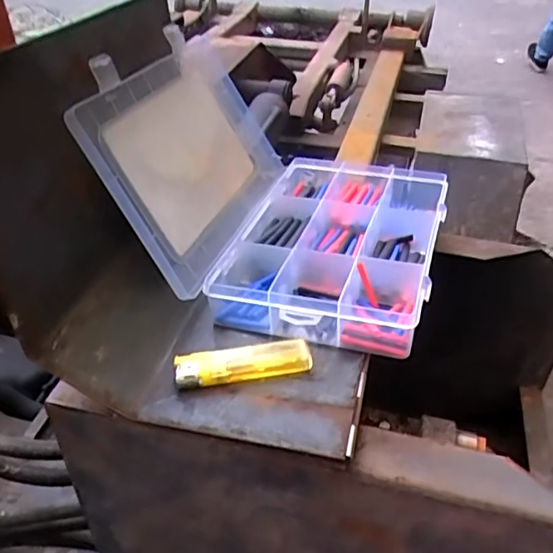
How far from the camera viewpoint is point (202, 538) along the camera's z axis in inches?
14.71

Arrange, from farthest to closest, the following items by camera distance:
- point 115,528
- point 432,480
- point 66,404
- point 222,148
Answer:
point 222,148 → point 115,528 → point 66,404 → point 432,480

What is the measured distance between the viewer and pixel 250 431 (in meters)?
0.297

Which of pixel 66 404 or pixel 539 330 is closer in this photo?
pixel 66 404

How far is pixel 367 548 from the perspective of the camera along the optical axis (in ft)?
1.071

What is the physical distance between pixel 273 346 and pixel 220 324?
0.152 feet

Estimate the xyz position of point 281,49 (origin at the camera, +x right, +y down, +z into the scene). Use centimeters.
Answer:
(2.1, -89.1, 220.9)

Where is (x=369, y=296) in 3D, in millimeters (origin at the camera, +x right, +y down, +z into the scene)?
(62, 14, 374)

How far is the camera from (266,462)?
300mm

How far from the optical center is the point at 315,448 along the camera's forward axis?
0.288m

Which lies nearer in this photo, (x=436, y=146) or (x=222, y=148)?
(x=222, y=148)

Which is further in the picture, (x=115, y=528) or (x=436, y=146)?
(x=436, y=146)

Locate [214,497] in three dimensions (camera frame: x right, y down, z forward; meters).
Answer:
(-0.037, 0.133, 0.337)

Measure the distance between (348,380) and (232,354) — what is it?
7.0 centimetres

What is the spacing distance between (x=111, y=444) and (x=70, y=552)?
0.215 meters

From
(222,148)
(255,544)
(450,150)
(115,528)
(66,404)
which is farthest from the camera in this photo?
(450,150)

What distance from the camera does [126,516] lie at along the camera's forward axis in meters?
0.383

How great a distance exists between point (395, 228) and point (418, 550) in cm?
22.1

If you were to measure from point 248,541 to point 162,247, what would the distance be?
194 mm

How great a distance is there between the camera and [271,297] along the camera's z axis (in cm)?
33.9

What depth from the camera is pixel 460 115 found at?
167.6cm

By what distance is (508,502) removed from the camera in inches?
10.92

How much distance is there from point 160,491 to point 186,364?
0.289 ft
